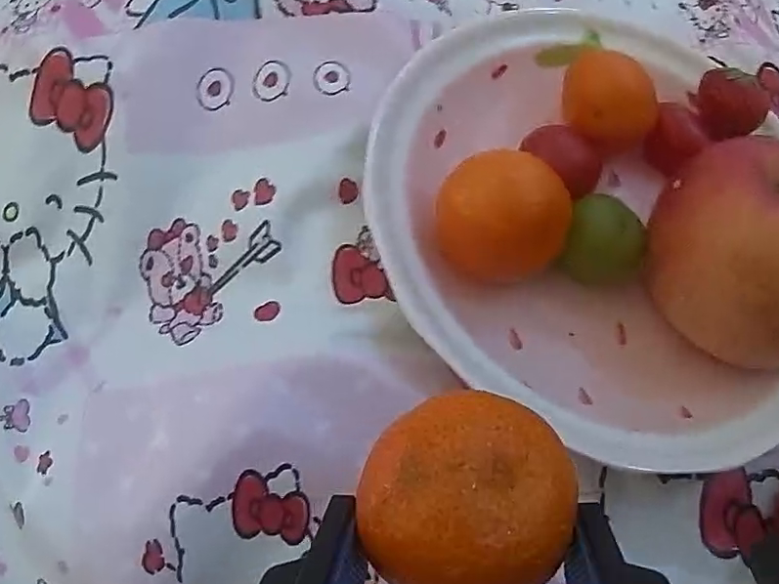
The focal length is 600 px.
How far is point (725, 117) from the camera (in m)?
0.222
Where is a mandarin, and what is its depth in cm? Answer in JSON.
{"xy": [608, 92], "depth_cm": 20.5}
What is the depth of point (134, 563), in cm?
13.8
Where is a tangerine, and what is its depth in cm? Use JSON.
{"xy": [467, 493], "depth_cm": 10.1}
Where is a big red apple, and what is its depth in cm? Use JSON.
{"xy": [755, 255], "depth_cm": 16.2}
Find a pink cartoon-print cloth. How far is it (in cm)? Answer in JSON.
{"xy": [81, 343], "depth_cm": 17.6}
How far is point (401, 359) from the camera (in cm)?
18.2
